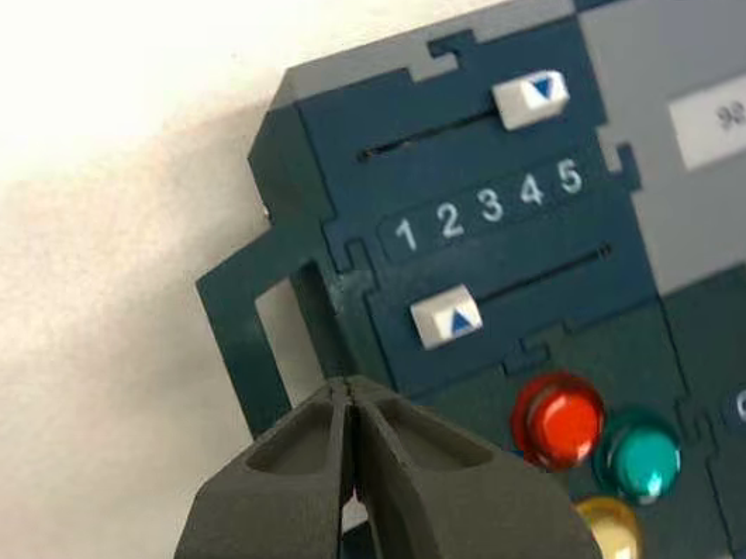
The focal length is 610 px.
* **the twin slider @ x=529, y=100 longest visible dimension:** 2 centimetres.
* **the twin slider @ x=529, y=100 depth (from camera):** 18 centimetres.
